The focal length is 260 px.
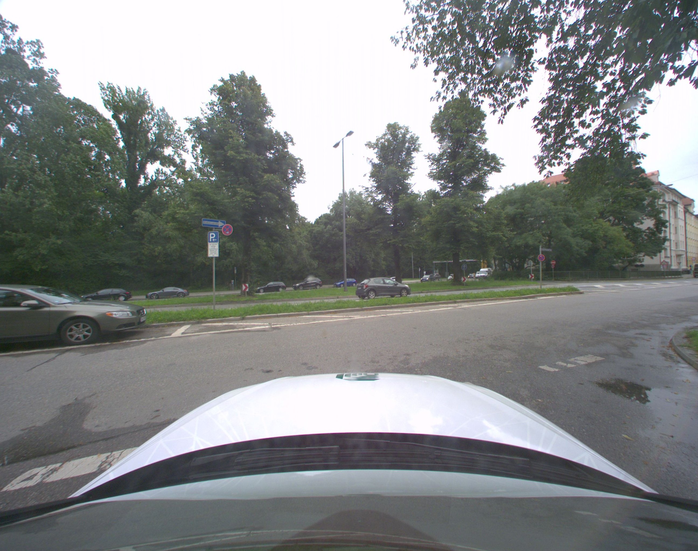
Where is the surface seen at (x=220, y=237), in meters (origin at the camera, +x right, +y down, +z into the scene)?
(-18.46, -5.04, 36.11)

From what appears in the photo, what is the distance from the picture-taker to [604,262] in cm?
4204

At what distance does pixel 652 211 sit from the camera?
43.1 meters

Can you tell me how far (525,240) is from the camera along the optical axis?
115ft

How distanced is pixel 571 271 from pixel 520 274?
23.4ft

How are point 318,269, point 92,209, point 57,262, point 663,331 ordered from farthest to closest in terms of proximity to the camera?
point 318,269, point 92,209, point 57,262, point 663,331

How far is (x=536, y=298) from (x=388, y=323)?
35.2ft

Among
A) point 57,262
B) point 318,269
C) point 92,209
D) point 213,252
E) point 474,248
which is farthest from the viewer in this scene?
point 318,269

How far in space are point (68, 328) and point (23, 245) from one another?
40.2 m

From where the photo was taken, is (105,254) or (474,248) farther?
(105,254)

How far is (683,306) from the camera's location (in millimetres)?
10745

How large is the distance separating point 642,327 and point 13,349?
15559 mm

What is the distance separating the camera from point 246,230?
18.7 m

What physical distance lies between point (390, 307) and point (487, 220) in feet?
75.5

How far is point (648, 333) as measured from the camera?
6388 mm

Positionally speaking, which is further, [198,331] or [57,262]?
[57,262]

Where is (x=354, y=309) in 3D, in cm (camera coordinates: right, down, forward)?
(2, 147, 1096)

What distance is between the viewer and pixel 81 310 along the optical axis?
6.33 m

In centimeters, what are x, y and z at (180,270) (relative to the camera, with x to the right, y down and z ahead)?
(-2735, -59, 4112)

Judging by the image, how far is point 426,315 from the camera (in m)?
9.42

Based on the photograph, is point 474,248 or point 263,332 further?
point 474,248

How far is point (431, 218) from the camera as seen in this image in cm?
3277

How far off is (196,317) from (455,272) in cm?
2637
